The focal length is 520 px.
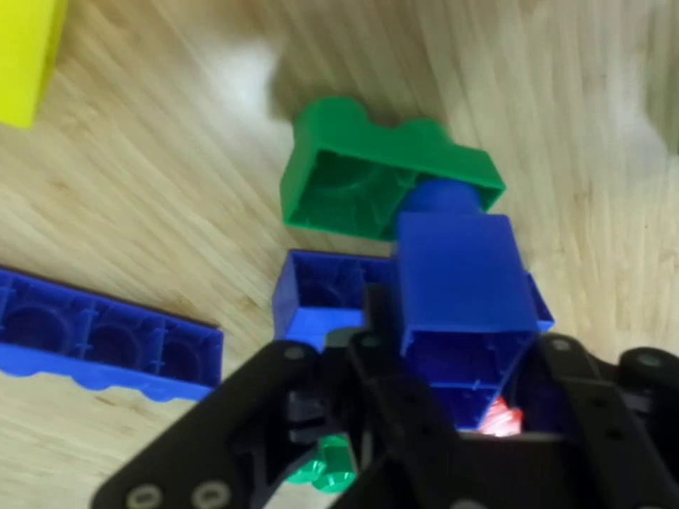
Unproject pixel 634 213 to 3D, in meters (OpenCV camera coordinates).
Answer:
(0.136, -0.019, 0.237)

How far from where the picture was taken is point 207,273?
22.7cm

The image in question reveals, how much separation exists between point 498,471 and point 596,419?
0.069ft

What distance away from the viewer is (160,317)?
0.795ft

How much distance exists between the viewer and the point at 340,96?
0.553 feet

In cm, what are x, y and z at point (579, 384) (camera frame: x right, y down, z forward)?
(4.8, 2.6, 10.2)

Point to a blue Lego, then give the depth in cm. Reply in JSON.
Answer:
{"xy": [467, 268], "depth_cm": 13.4}

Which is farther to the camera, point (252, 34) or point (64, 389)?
point (64, 389)

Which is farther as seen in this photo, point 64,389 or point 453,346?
point 64,389

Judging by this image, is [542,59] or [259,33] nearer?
[259,33]

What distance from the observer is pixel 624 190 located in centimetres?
22.4

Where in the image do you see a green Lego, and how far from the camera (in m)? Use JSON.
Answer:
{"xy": [389, 153], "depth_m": 0.154}

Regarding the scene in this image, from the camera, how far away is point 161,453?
8.7 cm

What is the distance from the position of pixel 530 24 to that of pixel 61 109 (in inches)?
5.71

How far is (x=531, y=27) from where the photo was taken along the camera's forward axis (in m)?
0.160

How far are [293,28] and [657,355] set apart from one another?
5.01 inches

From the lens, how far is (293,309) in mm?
213

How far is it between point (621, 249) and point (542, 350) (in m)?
0.165

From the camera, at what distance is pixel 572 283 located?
0.901ft
